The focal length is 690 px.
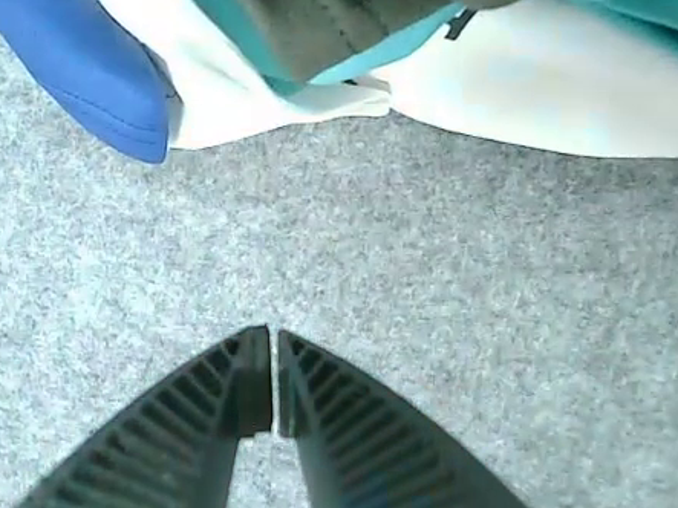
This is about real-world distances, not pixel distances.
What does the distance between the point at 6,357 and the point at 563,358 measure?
19.5 cm

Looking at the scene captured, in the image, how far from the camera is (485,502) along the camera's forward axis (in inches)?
3.48

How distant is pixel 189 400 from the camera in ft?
0.36

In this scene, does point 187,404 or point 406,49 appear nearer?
point 187,404

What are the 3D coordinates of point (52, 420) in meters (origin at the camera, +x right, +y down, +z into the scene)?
(-0.106, 0.062, 0.256)

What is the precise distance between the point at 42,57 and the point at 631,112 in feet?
0.50

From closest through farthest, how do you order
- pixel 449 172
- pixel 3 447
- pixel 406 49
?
pixel 406 49, pixel 449 172, pixel 3 447

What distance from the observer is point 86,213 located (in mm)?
232

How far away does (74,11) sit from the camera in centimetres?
15.1

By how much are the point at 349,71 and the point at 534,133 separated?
0.07 meters

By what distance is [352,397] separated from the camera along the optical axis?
4.46 inches

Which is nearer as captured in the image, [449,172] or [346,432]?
[346,432]

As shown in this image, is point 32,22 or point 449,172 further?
point 449,172

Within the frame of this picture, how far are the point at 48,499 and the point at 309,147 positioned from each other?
0.484 feet

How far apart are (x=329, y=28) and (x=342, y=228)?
0.11 m

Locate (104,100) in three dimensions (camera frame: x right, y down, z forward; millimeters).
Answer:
(-66, -43, 190)

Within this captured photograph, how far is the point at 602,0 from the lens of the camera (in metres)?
0.15

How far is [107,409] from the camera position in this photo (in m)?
0.25

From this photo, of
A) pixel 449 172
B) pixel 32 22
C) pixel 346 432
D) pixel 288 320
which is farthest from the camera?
pixel 288 320

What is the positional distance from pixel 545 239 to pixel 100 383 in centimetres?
16.2

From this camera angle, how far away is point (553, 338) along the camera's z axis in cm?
22.4

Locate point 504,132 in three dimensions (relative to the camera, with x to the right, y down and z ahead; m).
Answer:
(0.046, -0.034, 0.195)

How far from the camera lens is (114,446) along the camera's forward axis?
97mm
